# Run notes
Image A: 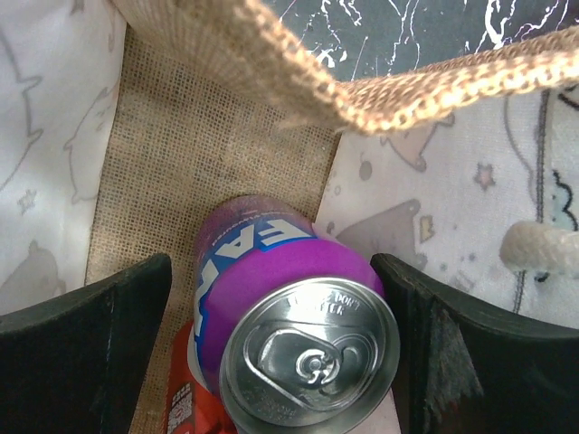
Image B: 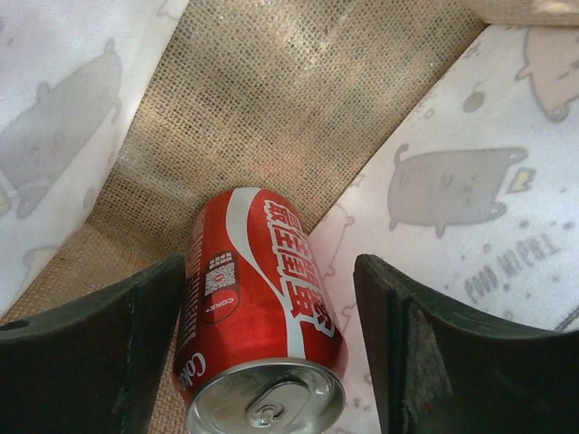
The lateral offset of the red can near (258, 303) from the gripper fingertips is 0.1 inches to the left.
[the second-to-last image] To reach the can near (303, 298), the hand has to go right.
